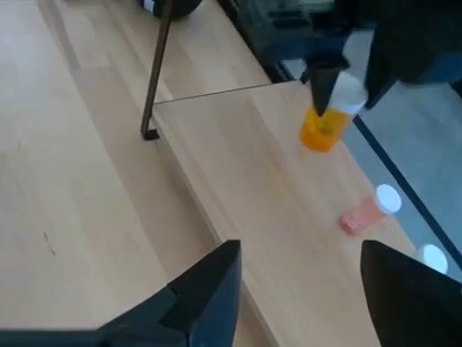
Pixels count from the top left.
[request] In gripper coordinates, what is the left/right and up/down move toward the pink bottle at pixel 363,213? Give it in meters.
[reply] Right: 0.082 metres, down: 0.075 metres
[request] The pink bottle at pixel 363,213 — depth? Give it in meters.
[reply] About 0.338 metres
